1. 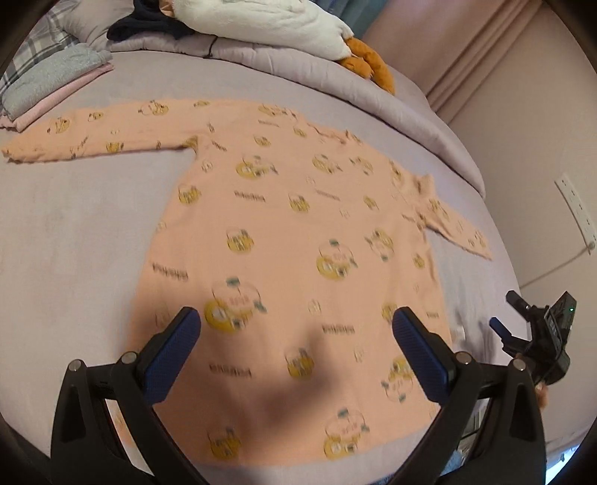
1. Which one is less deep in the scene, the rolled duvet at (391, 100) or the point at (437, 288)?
point at (437, 288)
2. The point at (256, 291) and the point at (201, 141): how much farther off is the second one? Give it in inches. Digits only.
2.1
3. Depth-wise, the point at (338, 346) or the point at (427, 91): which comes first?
point at (338, 346)
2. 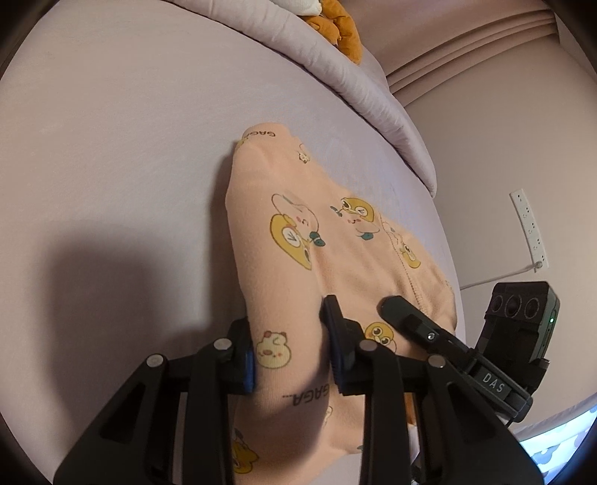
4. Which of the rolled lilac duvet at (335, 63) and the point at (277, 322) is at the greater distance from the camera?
rolled lilac duvet at (335, 63)
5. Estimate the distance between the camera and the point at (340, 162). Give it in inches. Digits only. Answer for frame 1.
12.8
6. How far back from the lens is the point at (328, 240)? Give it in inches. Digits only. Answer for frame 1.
9.1
